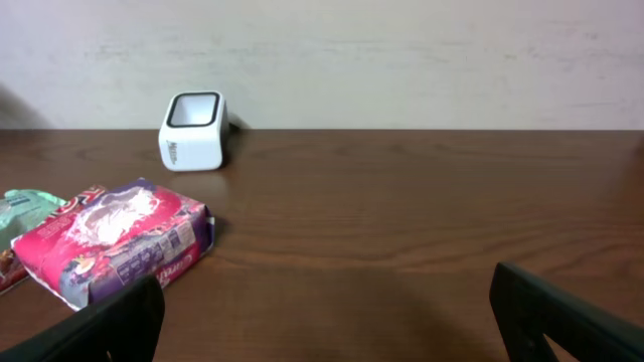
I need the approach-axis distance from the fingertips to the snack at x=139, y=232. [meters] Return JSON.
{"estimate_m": 0.165}
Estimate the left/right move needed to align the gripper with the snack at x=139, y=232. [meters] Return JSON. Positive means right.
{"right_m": -0.158}
